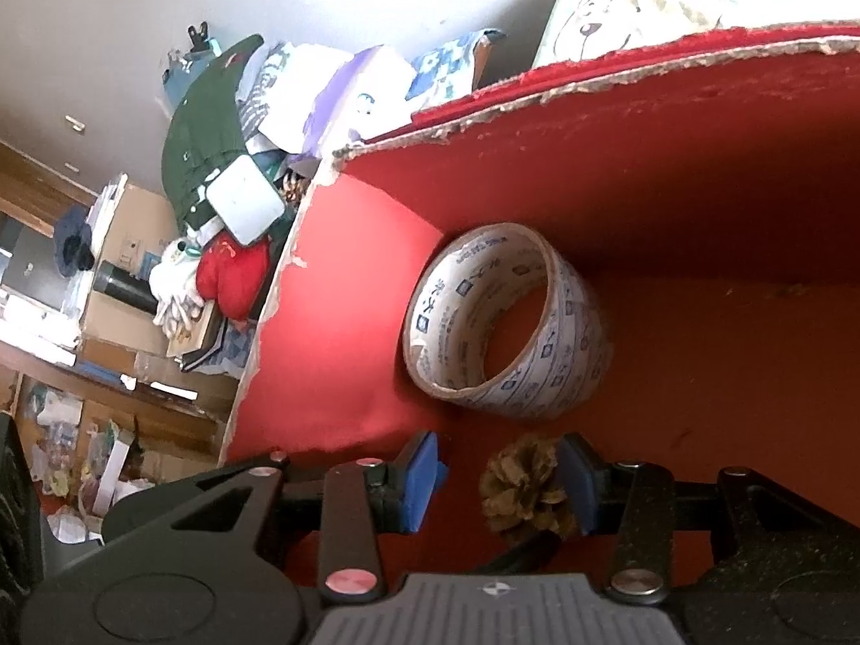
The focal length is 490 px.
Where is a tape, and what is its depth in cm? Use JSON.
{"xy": [494, 264], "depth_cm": 24.8}
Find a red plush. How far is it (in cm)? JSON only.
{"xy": [233, 271], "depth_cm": 51.1}
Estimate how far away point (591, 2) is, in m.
0.35
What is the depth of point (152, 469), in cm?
172.9
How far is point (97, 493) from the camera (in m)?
1.43
